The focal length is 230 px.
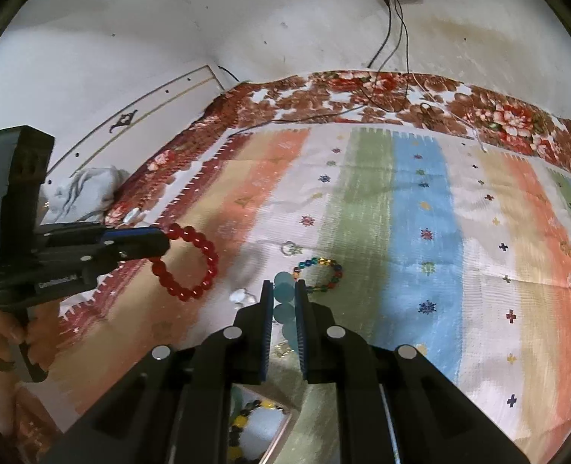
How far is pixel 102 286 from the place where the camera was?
0.35 m

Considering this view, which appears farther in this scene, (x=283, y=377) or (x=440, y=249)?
(x=440, y=249)

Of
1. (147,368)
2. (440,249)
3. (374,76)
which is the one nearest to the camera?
(147,368)

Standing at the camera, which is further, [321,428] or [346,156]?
[346,156]

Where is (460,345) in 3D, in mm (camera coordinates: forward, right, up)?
(183, 199, -129)

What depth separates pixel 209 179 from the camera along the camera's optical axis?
54.3cm

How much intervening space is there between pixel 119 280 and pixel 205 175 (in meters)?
0.33

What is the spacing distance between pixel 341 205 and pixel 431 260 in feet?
0.57

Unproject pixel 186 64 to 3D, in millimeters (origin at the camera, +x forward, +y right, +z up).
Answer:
(847, -493, 835)

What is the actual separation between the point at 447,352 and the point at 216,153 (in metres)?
0.70

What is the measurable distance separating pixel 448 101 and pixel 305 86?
569mm

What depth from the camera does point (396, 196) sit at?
366mm

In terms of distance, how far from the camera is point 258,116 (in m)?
0.75

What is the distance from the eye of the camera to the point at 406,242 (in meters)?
0.30

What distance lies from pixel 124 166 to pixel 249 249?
28.29 inches

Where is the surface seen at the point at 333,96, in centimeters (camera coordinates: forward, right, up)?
(71.9, 17.4, 48.6)

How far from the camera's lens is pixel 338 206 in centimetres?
38.0

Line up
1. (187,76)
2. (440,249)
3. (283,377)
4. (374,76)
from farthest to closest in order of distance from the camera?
(187,76) > (374,76) > (440,249) > (283,377)

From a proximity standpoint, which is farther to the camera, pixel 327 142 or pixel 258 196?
pixel 327 142

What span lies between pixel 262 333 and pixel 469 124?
0.81m

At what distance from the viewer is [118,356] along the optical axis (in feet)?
0.82

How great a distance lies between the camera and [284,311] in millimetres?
114

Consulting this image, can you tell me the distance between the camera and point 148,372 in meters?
0.05
